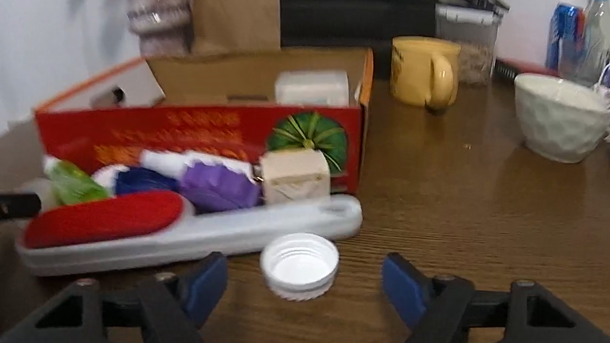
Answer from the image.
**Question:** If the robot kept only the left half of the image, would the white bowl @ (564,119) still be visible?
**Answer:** no

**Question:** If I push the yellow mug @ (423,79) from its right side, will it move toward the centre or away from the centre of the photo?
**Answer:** toward the centre

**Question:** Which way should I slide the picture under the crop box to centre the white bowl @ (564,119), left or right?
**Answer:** left

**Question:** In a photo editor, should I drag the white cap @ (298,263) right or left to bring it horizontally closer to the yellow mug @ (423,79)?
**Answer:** right

